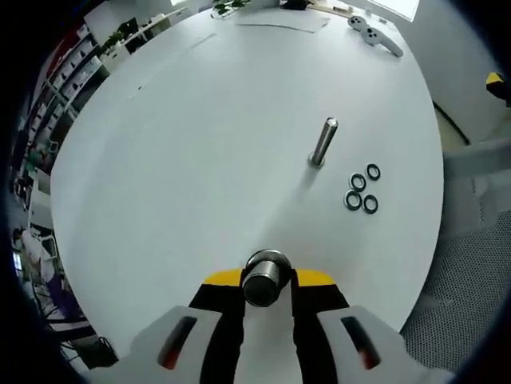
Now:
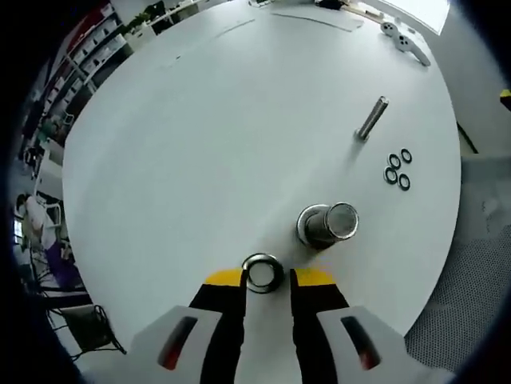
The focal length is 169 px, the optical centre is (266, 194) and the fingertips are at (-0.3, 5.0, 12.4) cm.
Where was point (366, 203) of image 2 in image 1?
[330, 231]
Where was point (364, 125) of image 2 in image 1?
[316, 150]
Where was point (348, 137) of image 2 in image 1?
[304, 160]
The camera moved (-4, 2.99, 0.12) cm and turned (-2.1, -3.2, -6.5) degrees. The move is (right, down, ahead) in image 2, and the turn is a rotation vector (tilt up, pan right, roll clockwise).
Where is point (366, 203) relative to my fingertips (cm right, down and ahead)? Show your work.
In image 1: (330, 231)
Lens distortion: too large to triangulate
Estimated depth ≈ 13.9 cm
Right of the camera ≈ 9.4 cm
Down from the camera ≈ 0.8 cm
Offset = (right, down, depth) - fingertips = (9.4, 0.8, 13.9) - (-0.3, 5.0, 12.4) = (9.7, -4.2, 1.5) cm
Would closing now pinch that exact spot? no
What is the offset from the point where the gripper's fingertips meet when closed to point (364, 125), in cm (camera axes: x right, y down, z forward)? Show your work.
In image 1: (316, 150)
Lens distortion: too large to triangulate
Estimated depth ≈ 13.6 cm
Right of the camera ≈ 9.7 cm
Down from the camera ≈ -6.8 cm
Offset = (right, down, depth) - fingertips = (9.7, -6.8, 13.6) - (-0.3, 5.0, 12.4) = (10.0, -11.8, 1.2) cm
Would closing now pinch that exact spot? no
